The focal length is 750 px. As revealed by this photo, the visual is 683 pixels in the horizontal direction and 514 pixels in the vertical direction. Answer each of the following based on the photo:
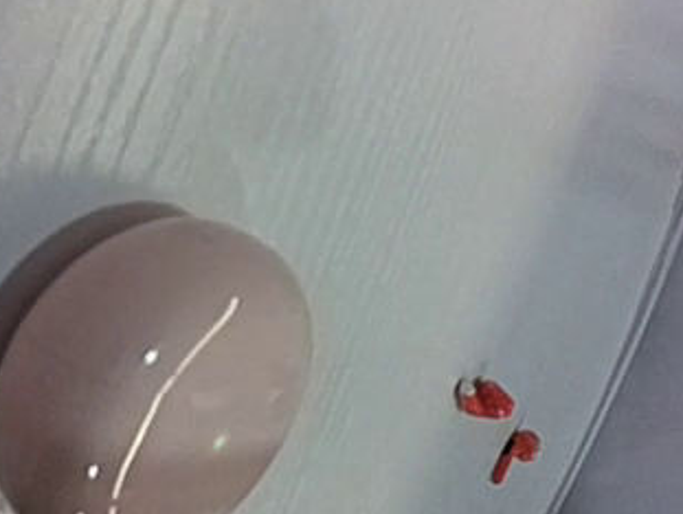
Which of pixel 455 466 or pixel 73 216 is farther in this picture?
pixel 455 466

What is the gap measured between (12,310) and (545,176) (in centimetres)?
19.1

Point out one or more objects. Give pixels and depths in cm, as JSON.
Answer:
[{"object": "closed whitish round charging case", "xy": [148, 385], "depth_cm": 8.0}]

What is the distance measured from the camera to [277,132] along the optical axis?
115 millimetres

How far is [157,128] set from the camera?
9.3 centimetres

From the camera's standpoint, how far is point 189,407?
0.279 ft

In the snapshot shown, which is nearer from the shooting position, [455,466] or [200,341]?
[200,341]

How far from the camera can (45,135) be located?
0.259 ft

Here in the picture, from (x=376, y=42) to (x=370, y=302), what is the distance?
60mm

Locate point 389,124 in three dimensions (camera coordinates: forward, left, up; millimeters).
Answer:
(143, -9, 26)

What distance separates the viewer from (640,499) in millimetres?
867

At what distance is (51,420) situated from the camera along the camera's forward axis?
7.6 centimetres

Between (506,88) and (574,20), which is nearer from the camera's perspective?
(506,88)

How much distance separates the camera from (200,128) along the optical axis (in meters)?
0.10

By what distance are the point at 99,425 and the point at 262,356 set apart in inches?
0.92

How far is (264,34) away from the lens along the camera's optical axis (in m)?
0.10

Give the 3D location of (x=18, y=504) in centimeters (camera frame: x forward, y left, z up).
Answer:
(8.1, 3.8, -3.0)

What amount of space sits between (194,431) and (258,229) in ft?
0.14
